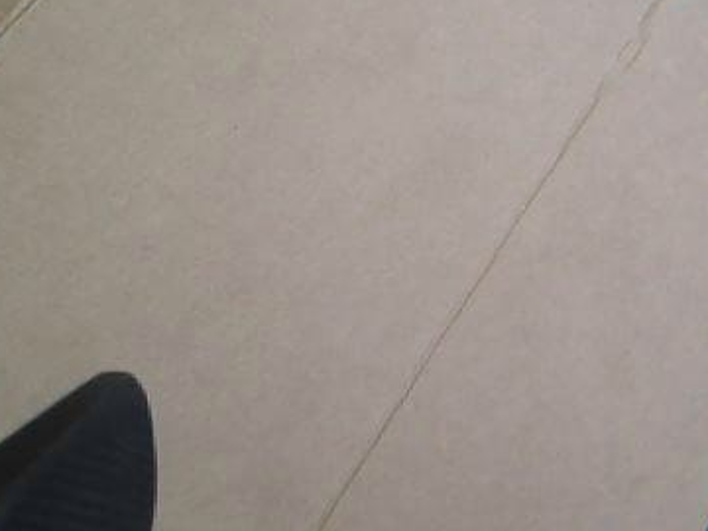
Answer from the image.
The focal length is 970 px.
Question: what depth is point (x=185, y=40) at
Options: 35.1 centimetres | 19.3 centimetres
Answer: 35.1 centimetres

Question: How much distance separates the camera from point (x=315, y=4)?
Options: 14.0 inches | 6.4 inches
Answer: 14.0 inches

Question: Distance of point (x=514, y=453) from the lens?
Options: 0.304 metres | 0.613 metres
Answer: 0.304 metres

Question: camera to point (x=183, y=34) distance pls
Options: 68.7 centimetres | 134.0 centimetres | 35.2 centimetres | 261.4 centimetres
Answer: 35.2 centimetres

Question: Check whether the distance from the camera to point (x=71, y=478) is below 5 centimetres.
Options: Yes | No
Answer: No

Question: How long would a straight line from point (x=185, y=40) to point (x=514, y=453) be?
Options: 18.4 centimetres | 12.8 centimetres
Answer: 18.4 centimetres

